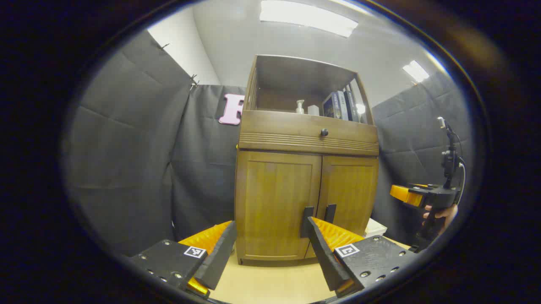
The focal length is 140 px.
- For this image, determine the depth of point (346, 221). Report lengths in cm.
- 33.6 centimeters
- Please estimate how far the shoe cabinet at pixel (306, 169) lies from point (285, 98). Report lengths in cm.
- 56.6 centimeters
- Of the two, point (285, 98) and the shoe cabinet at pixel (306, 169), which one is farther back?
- Point (285, 98)
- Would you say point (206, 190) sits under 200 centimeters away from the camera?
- Yes
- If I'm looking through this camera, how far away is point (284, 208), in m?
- 0.365 meters
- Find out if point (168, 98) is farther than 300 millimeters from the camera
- Yes
